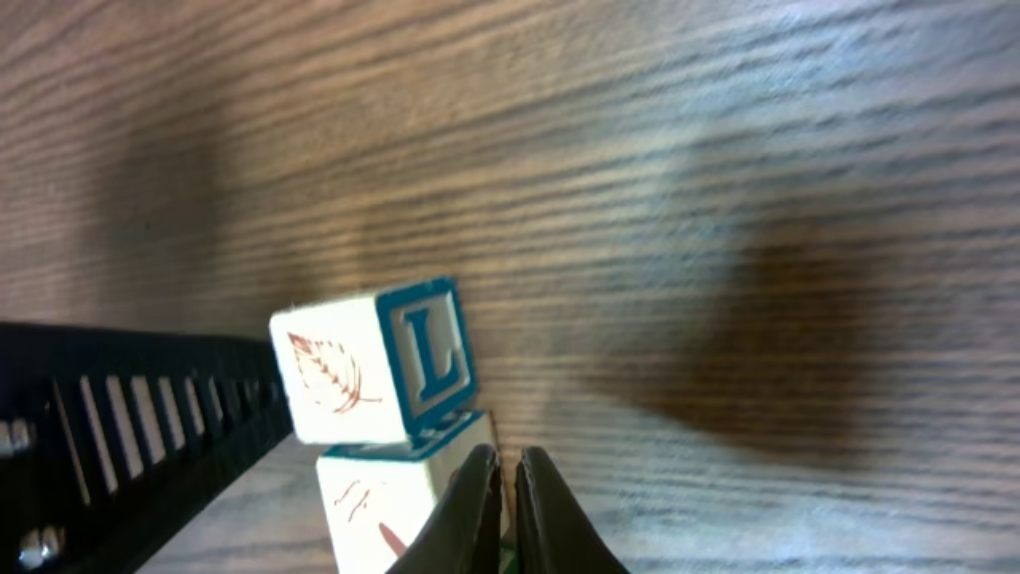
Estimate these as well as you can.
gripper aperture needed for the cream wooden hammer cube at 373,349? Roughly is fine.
4 cm
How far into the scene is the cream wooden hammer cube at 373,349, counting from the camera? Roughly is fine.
10 cm
